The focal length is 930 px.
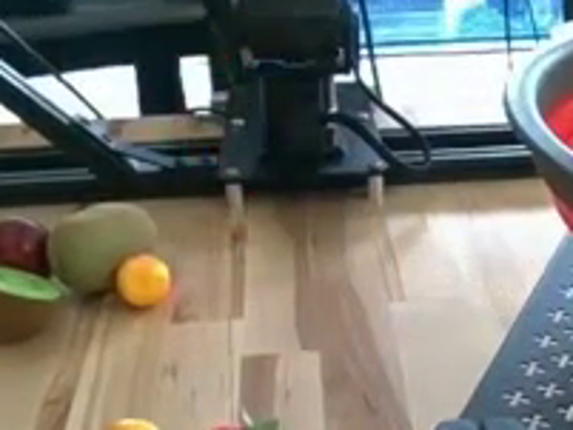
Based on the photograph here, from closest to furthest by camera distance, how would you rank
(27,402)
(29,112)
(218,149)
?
(27,402)
(29,112)
(218,149)

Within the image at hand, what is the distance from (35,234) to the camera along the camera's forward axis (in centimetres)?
59.9

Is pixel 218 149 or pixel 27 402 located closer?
pixel 27 402

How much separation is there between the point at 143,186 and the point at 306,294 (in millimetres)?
202

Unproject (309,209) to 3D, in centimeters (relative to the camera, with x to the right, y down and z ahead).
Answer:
(1.9, -0.3, 69.6)

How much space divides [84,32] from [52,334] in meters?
0.485

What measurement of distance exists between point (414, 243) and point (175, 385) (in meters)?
0.209

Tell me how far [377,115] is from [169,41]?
0.304 meters

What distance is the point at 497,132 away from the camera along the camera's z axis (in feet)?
2.512

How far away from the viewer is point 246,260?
2.063 feet

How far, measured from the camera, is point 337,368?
0.508 m

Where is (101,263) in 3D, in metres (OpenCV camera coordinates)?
(-0.111, 0.031, 0.584)

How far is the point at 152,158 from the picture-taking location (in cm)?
73.8

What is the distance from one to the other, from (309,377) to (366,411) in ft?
0.148

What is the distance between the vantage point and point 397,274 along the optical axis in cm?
59.9

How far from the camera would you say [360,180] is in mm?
711

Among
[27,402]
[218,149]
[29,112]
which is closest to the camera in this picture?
[27,402]

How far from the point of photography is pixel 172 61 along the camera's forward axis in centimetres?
101.6

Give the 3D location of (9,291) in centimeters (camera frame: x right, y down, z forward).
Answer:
(-15.3, 4.4, 53.8)

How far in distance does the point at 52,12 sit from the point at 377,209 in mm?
469

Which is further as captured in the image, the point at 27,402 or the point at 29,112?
the point at 29,112

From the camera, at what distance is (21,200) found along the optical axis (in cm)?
73.4
